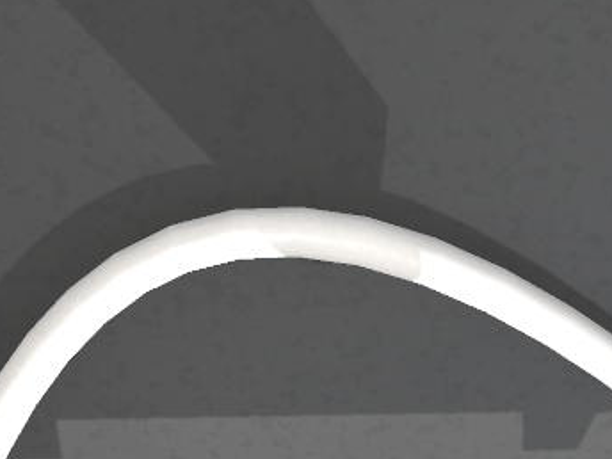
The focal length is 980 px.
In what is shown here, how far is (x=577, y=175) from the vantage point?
0.12 m

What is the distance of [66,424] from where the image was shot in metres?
0.14

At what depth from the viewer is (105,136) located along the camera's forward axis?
12.0 centimetres

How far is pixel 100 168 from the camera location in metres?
0.12

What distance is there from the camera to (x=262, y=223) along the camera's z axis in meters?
0.12

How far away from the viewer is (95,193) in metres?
0.12

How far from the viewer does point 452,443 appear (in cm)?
14.1
